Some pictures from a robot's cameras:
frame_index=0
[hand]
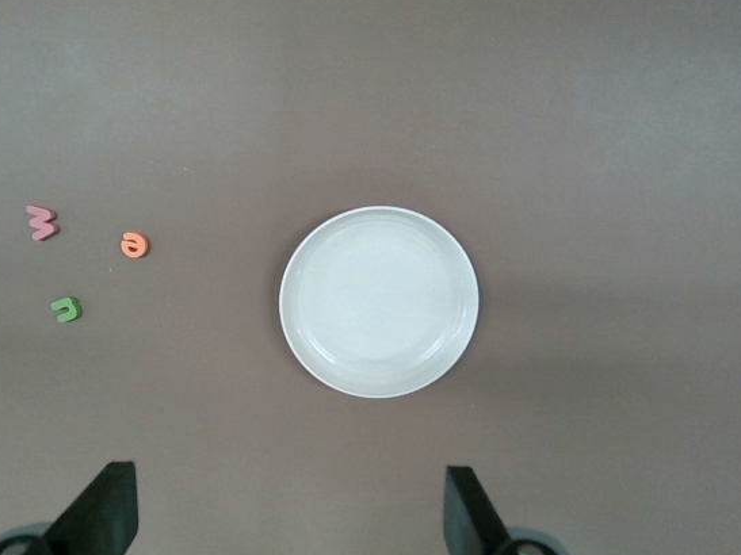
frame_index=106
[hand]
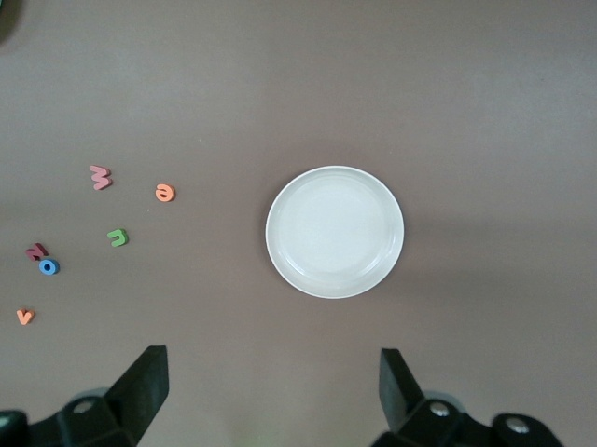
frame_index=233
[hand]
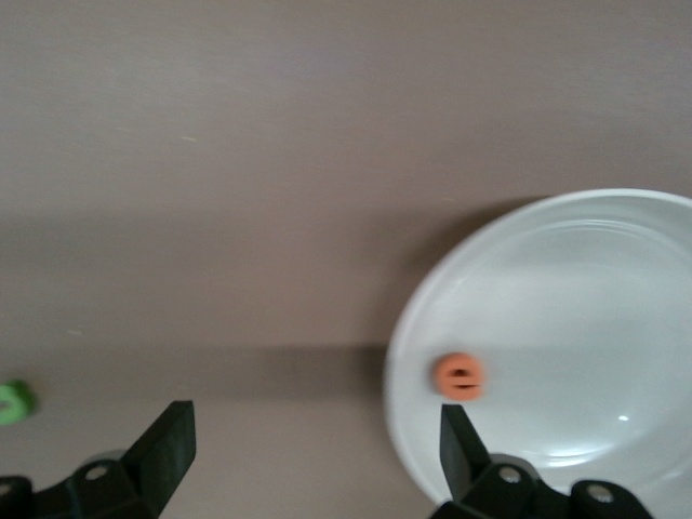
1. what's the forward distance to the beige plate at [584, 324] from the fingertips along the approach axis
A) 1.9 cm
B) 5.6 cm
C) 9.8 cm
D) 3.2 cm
B)
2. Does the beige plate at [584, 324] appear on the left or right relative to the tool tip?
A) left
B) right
B)
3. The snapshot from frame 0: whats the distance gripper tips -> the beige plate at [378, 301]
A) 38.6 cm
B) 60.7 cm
A)
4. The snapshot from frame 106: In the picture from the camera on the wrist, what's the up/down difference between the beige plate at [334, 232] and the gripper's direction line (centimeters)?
0.5 cm up
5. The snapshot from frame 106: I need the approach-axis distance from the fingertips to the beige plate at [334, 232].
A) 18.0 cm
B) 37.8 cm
B)
